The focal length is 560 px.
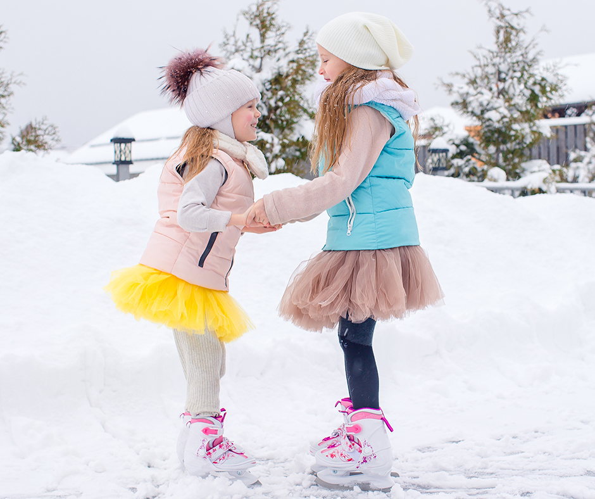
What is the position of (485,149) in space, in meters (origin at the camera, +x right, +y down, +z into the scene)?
(3.95, -2.11, 11.83)

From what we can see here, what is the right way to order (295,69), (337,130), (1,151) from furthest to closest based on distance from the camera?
(1,151), (295,69), (337,130)

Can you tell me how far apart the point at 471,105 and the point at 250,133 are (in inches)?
416

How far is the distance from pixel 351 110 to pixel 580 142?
13285 millimetres

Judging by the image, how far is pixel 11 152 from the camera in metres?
4.48

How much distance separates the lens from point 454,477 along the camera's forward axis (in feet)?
7.17

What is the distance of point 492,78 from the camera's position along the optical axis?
39.1 ft

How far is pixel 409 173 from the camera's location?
2160mm

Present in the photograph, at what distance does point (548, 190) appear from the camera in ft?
31.0

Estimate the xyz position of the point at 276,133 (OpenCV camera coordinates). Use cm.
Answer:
(-35, -195, 943)

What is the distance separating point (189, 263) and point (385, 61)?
41.1 inches

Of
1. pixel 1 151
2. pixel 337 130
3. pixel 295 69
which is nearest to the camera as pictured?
pixel 337 130

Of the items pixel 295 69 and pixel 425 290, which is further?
pixel 295 69

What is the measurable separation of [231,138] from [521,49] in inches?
449

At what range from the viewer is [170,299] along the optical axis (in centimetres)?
203

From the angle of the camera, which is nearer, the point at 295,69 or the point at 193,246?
the point at 193,246

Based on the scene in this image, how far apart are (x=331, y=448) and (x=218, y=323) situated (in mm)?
644

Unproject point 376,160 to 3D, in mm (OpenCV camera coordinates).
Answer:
(282, -318, 2008)

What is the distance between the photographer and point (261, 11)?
9.70 metres

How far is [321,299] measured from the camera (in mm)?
2045

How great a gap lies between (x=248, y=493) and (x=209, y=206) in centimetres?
104

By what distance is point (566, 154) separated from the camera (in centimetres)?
1351

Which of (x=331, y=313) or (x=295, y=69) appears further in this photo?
(x=295, y=69)
